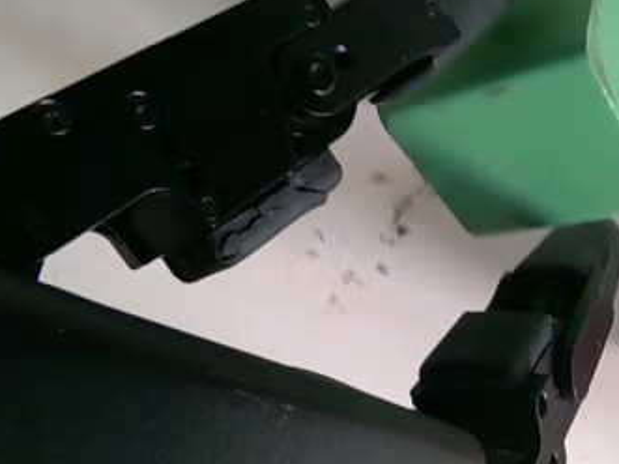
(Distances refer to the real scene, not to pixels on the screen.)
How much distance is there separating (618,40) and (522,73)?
0.02 m

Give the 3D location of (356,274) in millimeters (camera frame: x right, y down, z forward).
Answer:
(19, 17, 299)

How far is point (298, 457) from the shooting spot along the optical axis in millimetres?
72

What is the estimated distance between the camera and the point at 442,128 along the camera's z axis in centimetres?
15.4

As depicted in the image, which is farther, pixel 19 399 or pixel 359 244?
pixel 359 244

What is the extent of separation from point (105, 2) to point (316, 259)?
12.2cm

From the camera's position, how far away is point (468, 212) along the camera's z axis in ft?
0.57

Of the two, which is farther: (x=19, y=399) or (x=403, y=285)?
(x=403, y=285)

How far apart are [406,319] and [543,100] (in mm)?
184

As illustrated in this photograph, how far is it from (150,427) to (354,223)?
21.5 cm

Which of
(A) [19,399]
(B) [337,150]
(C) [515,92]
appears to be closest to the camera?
(A) [19,399]

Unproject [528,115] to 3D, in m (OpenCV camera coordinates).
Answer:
(0.044, -0.023, 0.143)

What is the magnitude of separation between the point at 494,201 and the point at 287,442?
0.11 metres

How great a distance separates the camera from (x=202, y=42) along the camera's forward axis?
89mm

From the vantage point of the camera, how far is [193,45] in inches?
3.48

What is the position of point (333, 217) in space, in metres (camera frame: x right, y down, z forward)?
(0.010, -0.005, 0.276)

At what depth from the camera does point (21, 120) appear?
80 mm

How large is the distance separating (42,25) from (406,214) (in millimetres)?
134

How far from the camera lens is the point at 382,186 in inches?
9.96

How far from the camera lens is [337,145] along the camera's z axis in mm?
246

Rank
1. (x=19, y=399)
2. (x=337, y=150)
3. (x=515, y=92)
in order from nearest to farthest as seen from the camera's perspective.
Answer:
(x=19, y=399) → (x=515, y=92) → (x=337, y=150)

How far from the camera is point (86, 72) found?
0.26 metres

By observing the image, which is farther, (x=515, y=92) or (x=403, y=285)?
(x=403, y=285)
